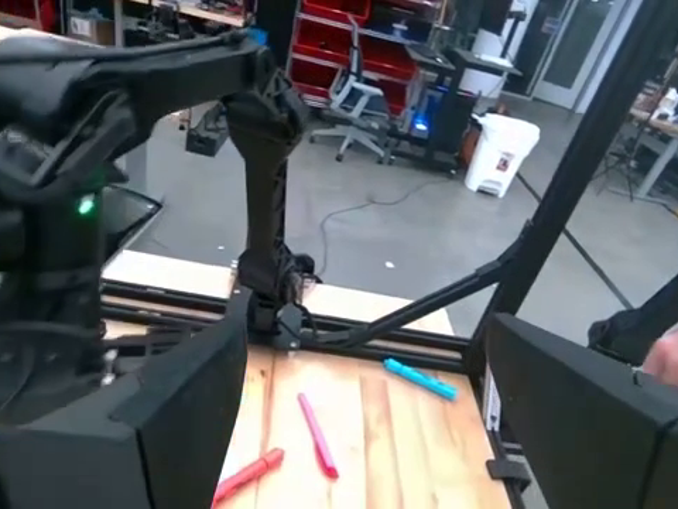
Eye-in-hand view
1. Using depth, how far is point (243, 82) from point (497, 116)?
Roughly 3.756 m in a straight line.
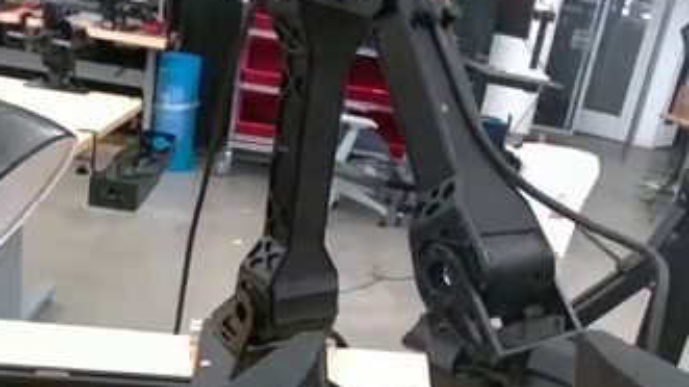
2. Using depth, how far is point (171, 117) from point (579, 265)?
Roughly 2.575 m in a straight line.
